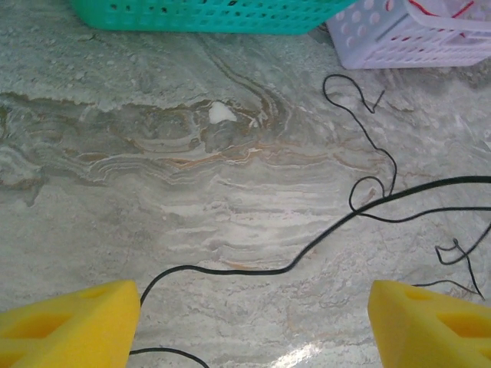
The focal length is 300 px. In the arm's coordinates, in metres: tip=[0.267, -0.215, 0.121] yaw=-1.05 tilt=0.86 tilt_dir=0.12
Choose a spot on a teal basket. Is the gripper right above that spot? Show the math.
Teal basket: pixel (273, 17)
Going straight down, the gripper lands at: (183, 292)
Gap right in the picture ~ 0.047 m
Gap up in the picture ~ 0.200 m
Picture right, in the arm's axes = (cos(yaw), sin(yaw)) = (cos(-1.05), sin(-1.05)) = (0.498, -0.867)
Picture up, in the arm's axes = (-sin(yaw), cos(yaw)) = (0.867, 0.498)
Move = gap right * picture right + gap up * picture up = 0.047 * (0.498, -0.867) + 0.200 * (0.867, 0.498) = (0.197, 0.059) m
New position = tip + move = (0.267, -0.215) + (0.197, 0.059) = (0.464, -0.156) m
Length of the move = sqrt(0.197**2 + 0.059**2) = 0.206 m
Lined up (within 0.02 m)? 0.206 >= 0.02, so no
